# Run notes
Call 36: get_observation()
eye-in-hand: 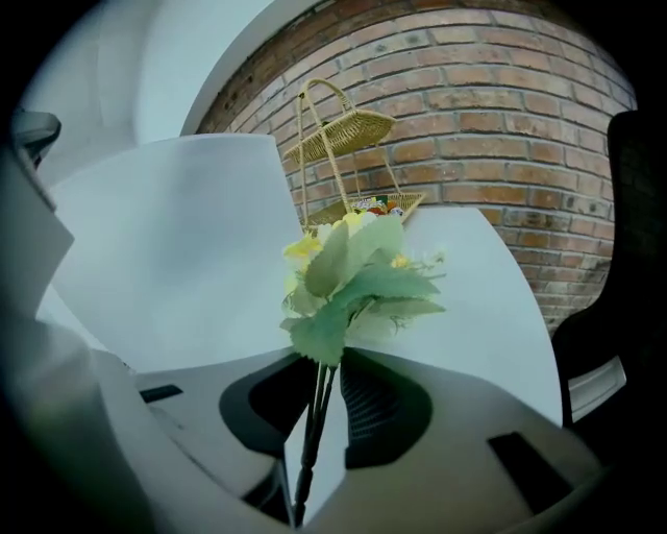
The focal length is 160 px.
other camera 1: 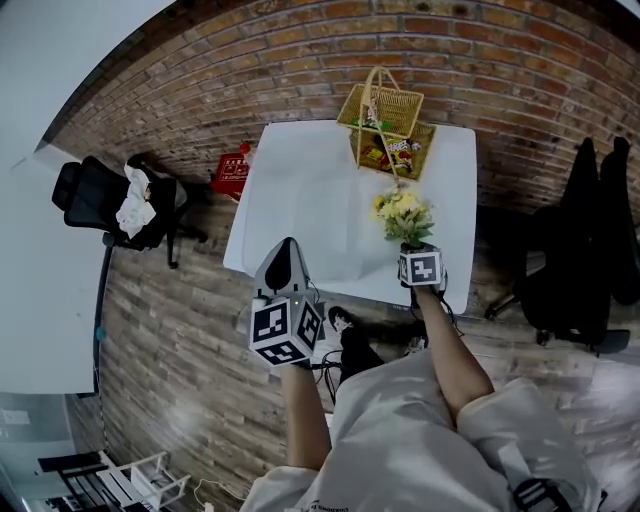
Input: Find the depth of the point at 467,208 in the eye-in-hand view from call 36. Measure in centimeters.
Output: about 31.3 cm
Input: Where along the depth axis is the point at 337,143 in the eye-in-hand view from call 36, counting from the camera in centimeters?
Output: about 21.7 cm
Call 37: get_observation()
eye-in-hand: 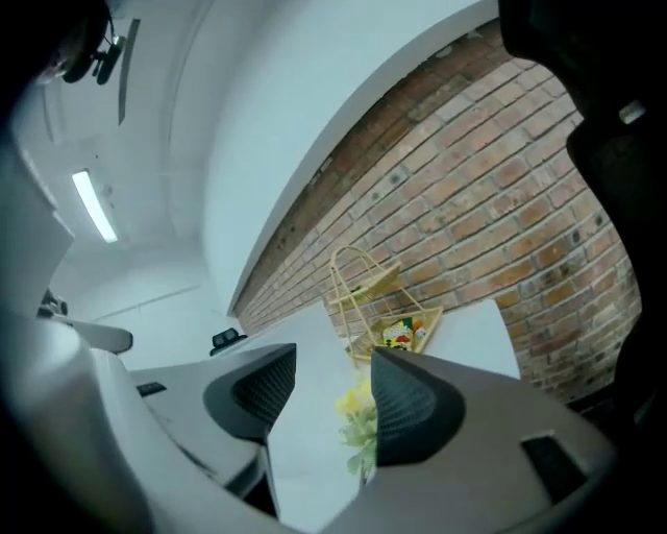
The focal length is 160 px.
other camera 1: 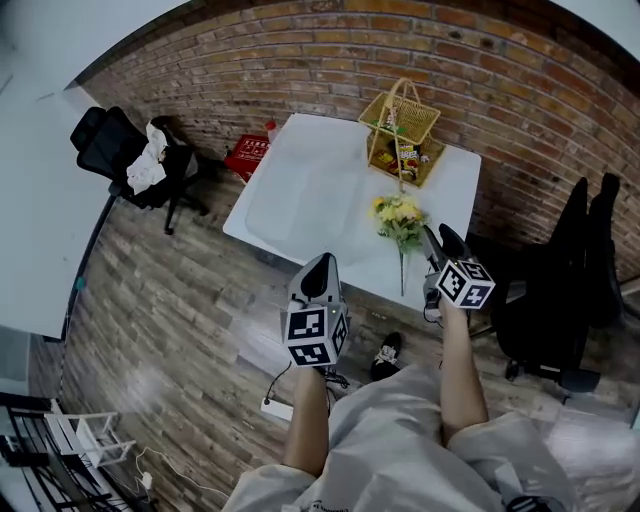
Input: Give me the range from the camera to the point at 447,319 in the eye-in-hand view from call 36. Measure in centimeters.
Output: about 14.6 cm
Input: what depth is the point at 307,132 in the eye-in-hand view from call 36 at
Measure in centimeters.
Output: about 40.0 cm
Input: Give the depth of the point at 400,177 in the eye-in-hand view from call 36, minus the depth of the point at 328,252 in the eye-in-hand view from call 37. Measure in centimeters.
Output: -30.8 cm
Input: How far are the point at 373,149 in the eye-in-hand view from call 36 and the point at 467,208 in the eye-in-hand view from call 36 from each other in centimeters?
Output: about 28.7 cm
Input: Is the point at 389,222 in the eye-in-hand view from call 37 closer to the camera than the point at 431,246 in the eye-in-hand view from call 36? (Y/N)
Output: N
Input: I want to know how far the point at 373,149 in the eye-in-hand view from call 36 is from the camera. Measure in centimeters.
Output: about 35.8 cm
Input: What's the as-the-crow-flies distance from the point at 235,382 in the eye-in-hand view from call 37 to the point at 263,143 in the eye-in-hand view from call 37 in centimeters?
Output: about 83.0 cm
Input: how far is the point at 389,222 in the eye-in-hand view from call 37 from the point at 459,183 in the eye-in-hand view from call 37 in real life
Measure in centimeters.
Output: about 23.4 cm
